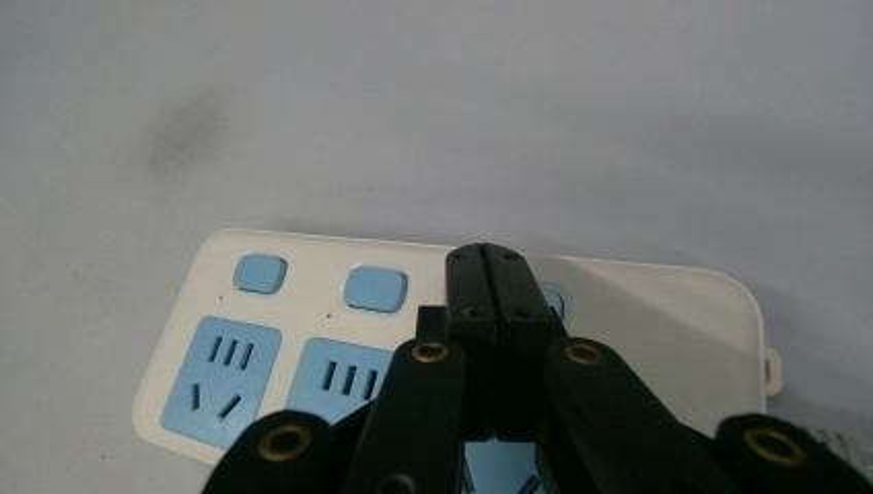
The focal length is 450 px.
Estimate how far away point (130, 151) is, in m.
0.243
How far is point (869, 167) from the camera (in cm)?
12.1
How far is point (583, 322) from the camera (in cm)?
10.4
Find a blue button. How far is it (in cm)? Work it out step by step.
Position in the image: (258, 276)
Endpoints: (257, 290), (262, 256)
Apparent size = √((262 - 257)² + (290 - 256)²) = 34 px
True size ≈ 1.1 cm
Depth = focal length × true size / apparent size = 450 × 1.1 / 34 = 14.6 cm
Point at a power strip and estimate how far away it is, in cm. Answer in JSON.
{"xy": [293, 318], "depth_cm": 13.0}
